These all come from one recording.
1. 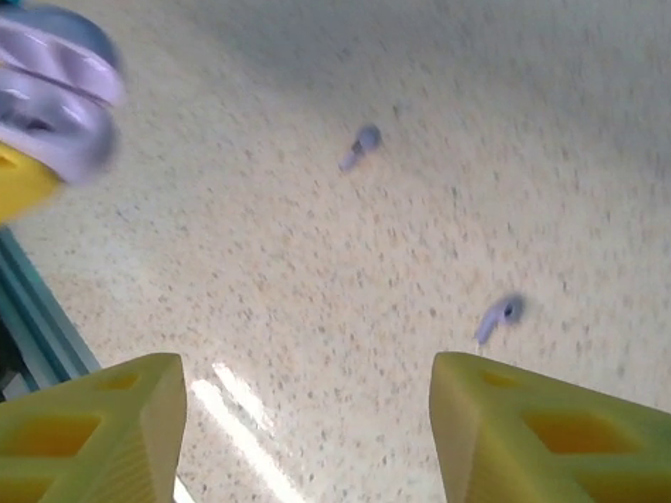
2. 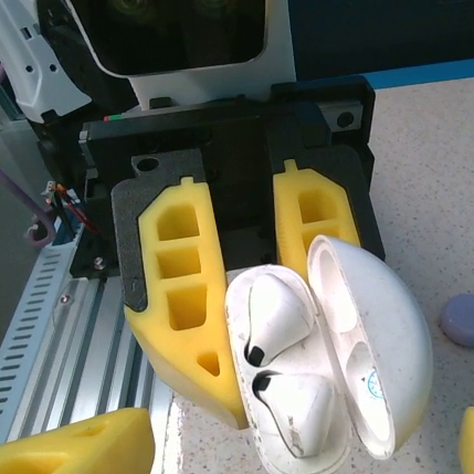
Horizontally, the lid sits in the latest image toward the right.
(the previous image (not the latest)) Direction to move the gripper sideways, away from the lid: right.
